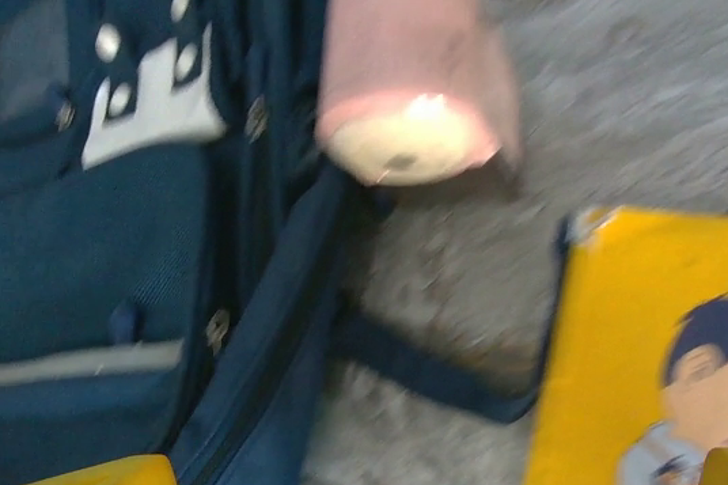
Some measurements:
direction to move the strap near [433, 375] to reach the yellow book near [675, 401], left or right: right
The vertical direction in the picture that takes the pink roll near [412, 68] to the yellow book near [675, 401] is down.
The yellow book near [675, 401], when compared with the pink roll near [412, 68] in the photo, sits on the right.
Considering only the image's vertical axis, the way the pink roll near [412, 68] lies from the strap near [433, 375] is up.
